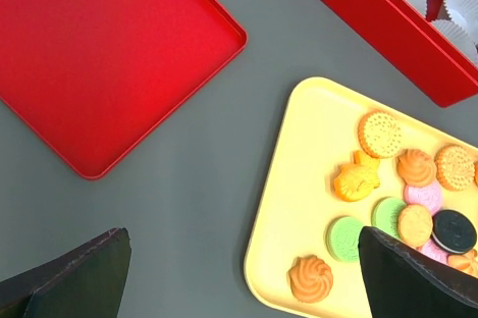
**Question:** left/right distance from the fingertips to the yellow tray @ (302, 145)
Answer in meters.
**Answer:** About 0.056 meters right.

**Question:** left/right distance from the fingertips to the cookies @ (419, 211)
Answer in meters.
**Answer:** About 0.173 meters right.

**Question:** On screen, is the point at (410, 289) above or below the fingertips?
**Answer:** The point at (410, 289) appears below the fingertips in the 2D image.

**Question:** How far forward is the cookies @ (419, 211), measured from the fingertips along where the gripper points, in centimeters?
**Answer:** About 15.2 centimeters.

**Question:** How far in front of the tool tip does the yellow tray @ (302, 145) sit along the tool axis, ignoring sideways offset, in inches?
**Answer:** 7.6 inches forward.

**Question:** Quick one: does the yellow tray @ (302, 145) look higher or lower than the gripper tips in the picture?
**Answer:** In the picture, the yellow tray @ (302, 145) appears higher than the gripper tips.

